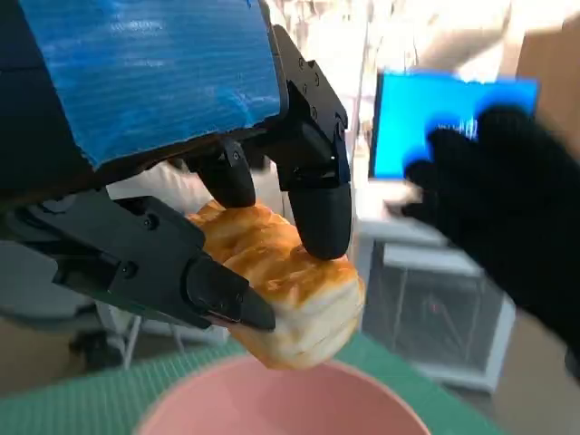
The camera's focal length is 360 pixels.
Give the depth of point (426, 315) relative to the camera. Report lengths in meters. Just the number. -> 1.137
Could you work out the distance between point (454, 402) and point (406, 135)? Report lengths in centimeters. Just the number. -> 69.8
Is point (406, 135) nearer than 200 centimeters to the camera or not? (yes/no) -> Yes.
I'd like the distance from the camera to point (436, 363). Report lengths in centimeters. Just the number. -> 119.1
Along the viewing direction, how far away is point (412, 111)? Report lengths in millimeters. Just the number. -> 916
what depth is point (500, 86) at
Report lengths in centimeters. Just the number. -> 94.2
